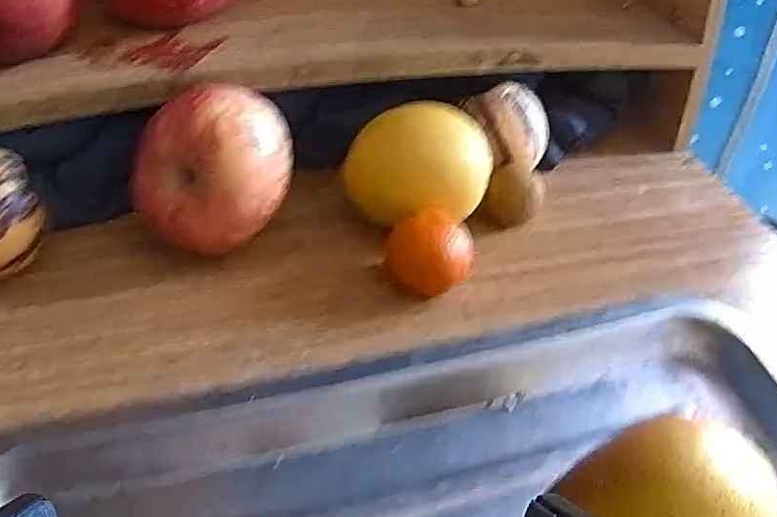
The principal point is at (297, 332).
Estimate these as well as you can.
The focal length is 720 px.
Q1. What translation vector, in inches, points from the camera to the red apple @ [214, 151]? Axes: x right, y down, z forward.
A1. (-1.1, -2.6, 10.4)

